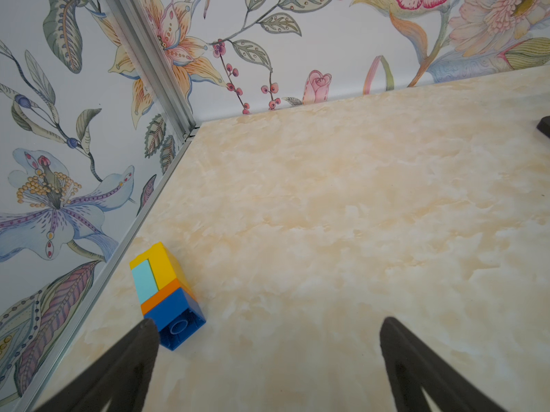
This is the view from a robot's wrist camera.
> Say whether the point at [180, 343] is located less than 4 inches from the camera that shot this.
No
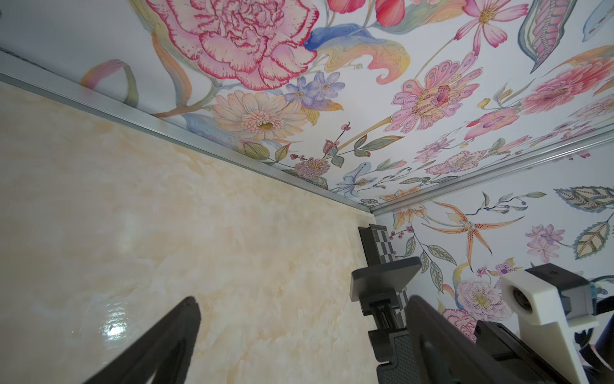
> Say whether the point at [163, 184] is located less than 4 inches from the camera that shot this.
No
